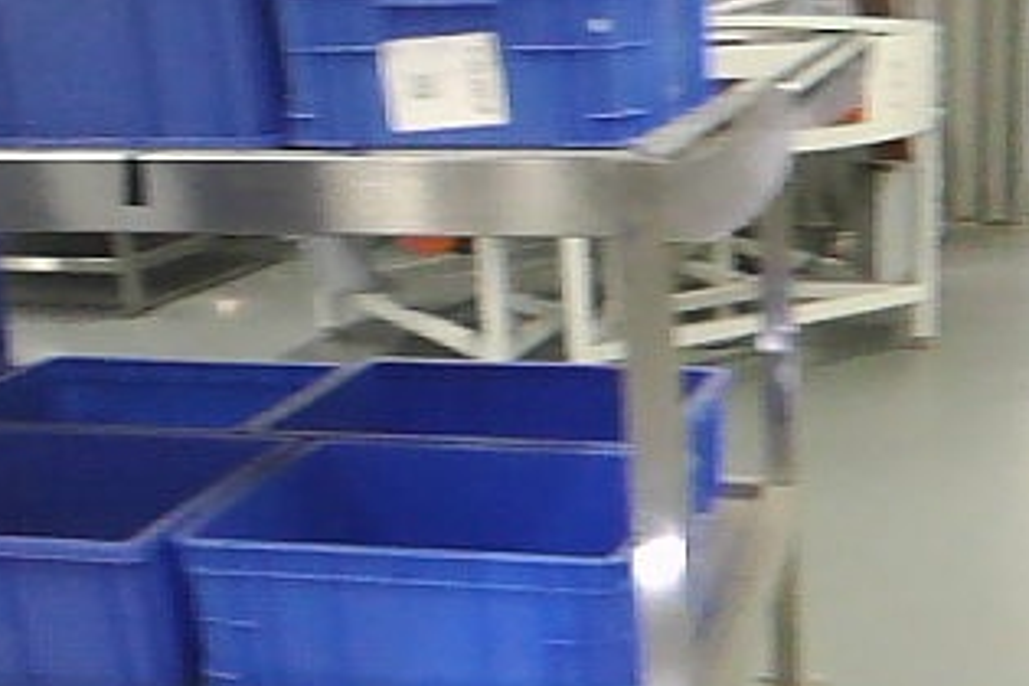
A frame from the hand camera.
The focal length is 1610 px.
1. Please estimate the real-world length of the white label, taking its longest visible dimension. Report lengths in metres.
0.11
2. How wide should I open the fingers to get around the white label? Report lengths in metres.
0.07
3. the depth at the white label? Report lengths in metres.
1.37
